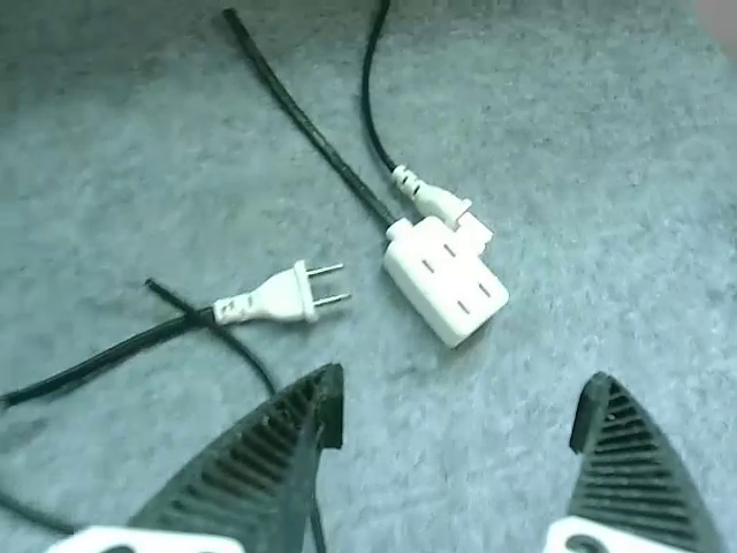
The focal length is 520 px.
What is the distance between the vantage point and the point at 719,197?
28.6 centimetres

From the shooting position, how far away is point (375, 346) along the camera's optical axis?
0.724 ft

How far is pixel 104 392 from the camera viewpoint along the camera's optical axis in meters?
0.194

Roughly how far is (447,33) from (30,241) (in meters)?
0.227

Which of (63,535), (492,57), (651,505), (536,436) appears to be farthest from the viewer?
(492,57)

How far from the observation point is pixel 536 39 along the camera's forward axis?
29.9cm

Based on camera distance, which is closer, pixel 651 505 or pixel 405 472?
pixel 651 505

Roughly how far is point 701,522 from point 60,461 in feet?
0.639

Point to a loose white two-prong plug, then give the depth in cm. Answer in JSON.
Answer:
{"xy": [278, 298], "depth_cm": 21.2}

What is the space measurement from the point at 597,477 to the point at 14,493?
18.9 cm

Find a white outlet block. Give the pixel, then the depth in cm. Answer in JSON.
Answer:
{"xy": [447, 280], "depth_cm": 21.4}

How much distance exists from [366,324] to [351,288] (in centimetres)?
1.7

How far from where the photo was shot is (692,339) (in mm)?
253

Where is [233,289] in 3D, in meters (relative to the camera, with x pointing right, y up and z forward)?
(-0.062, -0.005, 0.216)

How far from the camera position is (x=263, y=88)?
25.2cm

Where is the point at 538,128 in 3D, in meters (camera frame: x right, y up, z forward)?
(0.083, 0.080, 0.278)

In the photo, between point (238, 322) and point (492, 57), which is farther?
point (492, 57)

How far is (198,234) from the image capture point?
22.1cm

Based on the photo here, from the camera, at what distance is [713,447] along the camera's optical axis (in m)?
0.237
